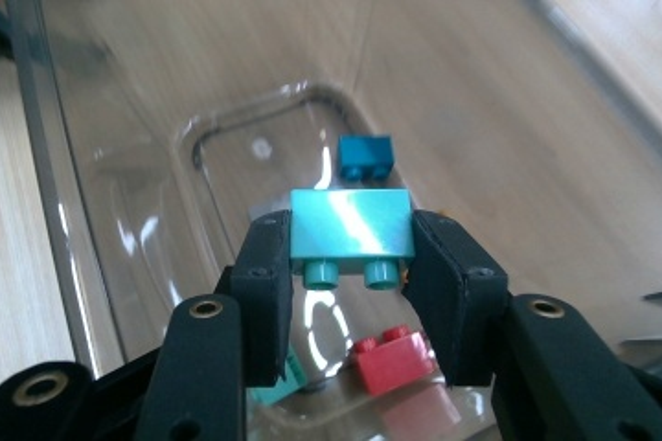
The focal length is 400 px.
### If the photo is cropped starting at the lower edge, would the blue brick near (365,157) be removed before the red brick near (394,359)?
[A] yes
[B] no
[B] no

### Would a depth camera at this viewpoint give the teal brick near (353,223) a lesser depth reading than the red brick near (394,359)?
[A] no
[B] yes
[B] yes

